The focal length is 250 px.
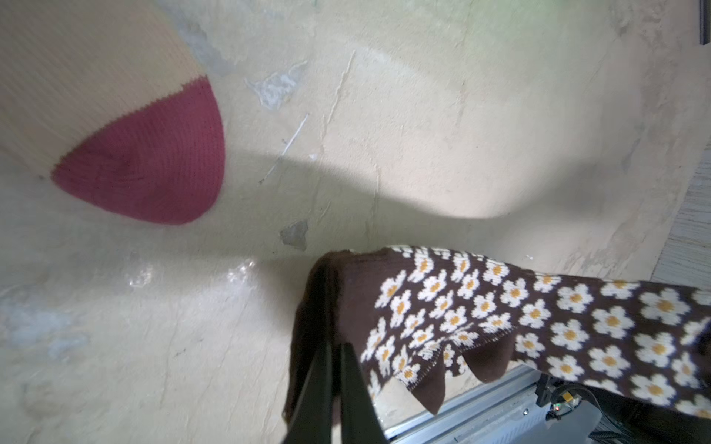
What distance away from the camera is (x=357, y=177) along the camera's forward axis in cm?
14.0

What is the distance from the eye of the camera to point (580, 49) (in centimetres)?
19.9

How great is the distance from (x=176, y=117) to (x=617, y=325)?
272 mm

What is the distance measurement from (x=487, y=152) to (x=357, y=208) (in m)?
0.110

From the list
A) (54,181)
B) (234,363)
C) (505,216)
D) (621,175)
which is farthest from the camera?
(621,175)

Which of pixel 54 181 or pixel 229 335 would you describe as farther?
pixel 229 335

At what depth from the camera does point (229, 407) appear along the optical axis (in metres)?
0.143

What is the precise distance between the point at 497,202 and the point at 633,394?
144mm

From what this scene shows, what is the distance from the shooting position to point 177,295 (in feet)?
0.380

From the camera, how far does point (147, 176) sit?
0.284ft

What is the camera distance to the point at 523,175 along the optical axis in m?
0.207

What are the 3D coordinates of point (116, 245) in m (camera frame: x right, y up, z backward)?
(-0.092, -0.012, -0.101)

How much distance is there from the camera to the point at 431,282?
0.455 feet

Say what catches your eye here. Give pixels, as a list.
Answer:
- raised cuff (327, 291)

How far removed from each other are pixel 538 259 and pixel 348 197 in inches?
9.20

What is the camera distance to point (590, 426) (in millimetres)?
522

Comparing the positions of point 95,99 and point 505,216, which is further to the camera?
point 505,216

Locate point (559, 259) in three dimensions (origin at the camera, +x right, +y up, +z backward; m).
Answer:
(0.239, -0.046, -0.275)
